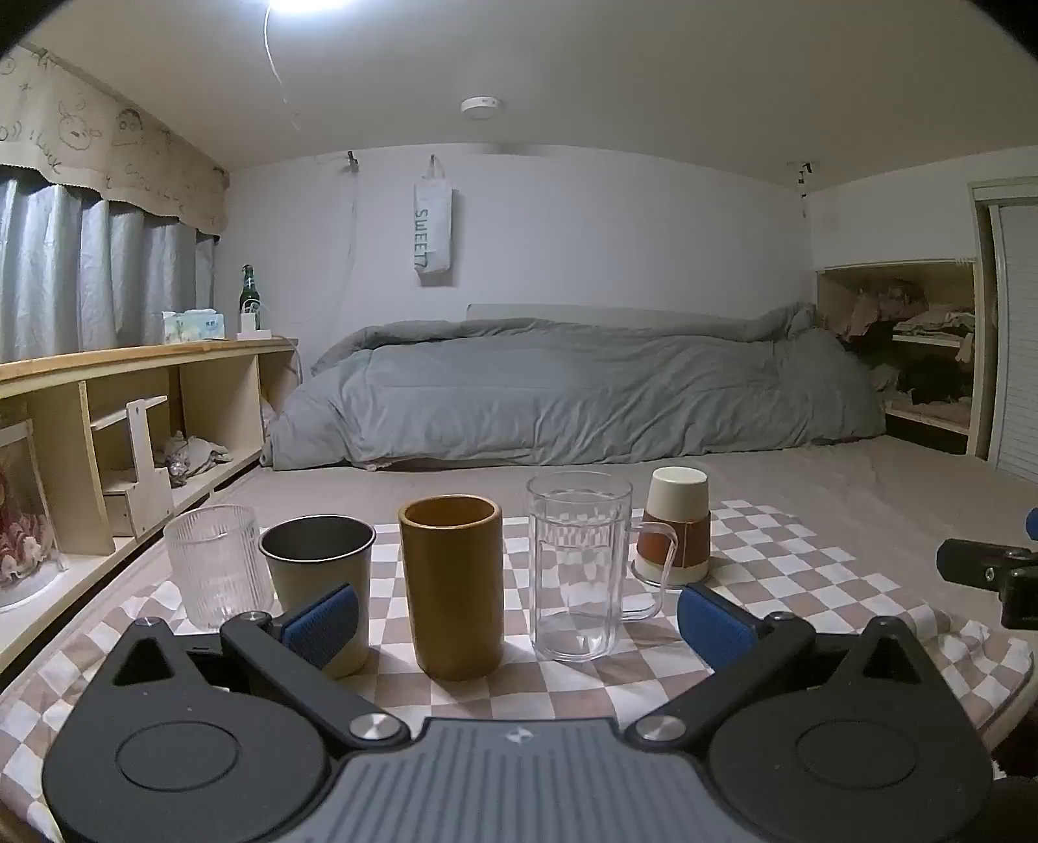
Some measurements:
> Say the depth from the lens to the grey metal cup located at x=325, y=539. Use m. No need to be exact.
0.35
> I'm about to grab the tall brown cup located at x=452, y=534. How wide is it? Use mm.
65
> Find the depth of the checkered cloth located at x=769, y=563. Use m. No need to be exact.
0.48
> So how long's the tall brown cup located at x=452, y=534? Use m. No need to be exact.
0.14
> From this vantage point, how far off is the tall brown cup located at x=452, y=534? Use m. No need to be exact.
0.30
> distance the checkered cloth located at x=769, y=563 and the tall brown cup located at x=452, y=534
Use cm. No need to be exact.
37
